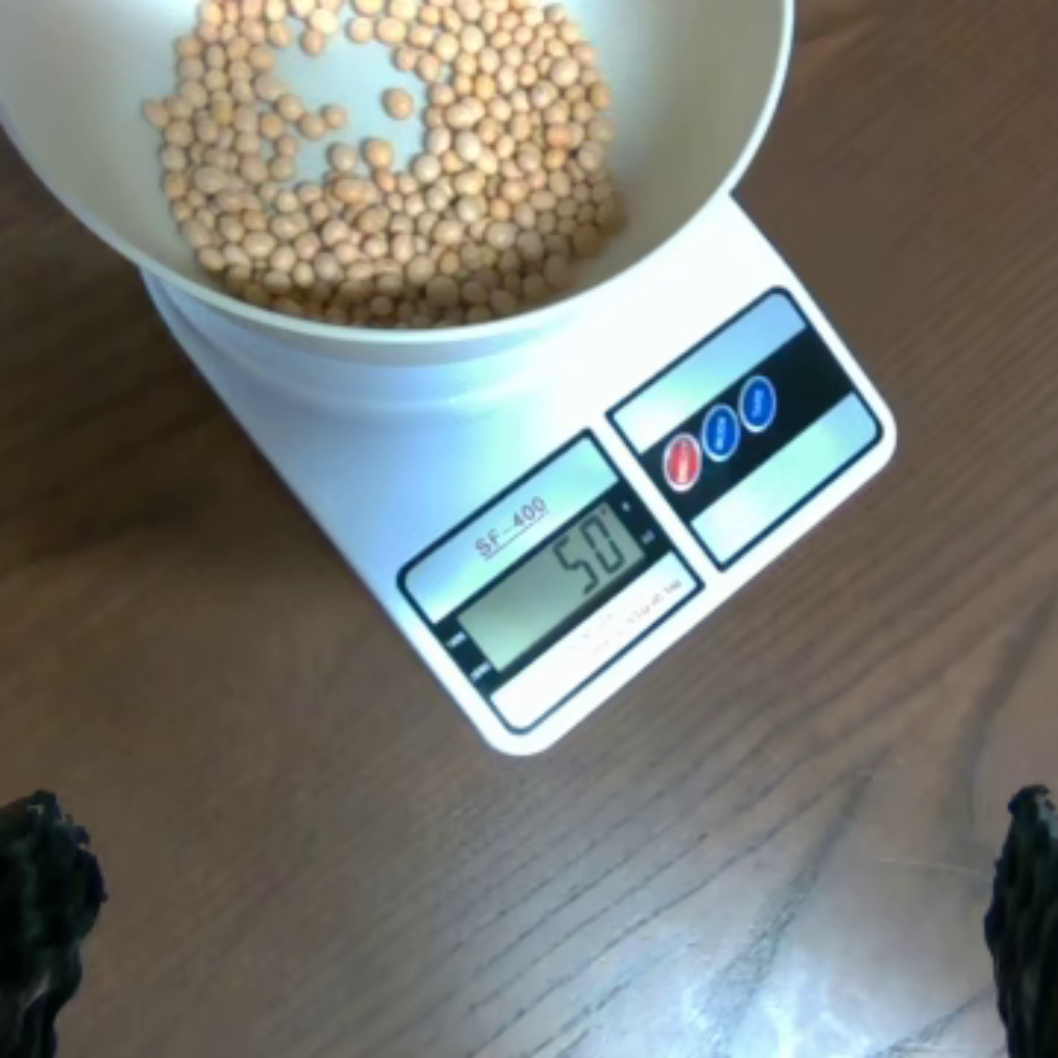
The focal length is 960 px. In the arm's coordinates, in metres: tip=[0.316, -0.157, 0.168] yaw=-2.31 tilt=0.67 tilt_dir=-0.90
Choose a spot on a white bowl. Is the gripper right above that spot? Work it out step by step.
White bowl: pixel (69, 57)
Going straight down, the gripper lands at: (467, 777)
Error right in the picture ≈ -0.095 m
Error up in the picture ≈ 0.155 m
Picture right, in the arm's axes = (cos(yaw), sin(yaw)) = (cos(-2.31), sin(-2.31)) = (-0.674, -0.739)
Picture up, in the arm's axes = (-sin(yaw), cos(yaw)) = (0.739, -0.674)
Move = error right · picture right + error up · picture up = -0.095 · (-0.674, -0.739) + 0.155 · (0.739, -0.674) = (0.179, -0.034) m
Target = tip + move = (0.316, -0.157) + (0.179, -0.034) = (0.495, -0.191) m
Length of the move = √(0.179² + (-0.034)²) = 0.182 m
Lined up (within 0.02 m)? 0.182 ≥ 0.02, so no
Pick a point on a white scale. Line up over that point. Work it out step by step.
White scale: pixel (559, 486)
Going straight down, the gripper lands at: (467, 777)
Error right in the picture ≈ 0.022 m
Error up in the picture ≈ 0.078 m
Picture right, in the arm's axes = (cos(yaw), sin(yaw)) = (cos(-2.31), sin(-2.31)) = (-0.674, -0.739)
Picture up, in the arm's axes = (-sin(yaw), cos(yaw)) = (0.739, -0.674)
Move = error right · picture right + error up · picture up = 0.022 · (-0.674, -0.739) + 0.078 · (0.739, -0.674) = (0.043, -0.069) m
Target = tip + move = (0.316, -0.157) + (0.043, -0.069) = (0.359, -0.226) m
Length of the move = √(0.043² + (-0.069)²) = 0.081 m
Lined up to begin with (within 0.02 m)? 0.081 ≥ 0.02, so no
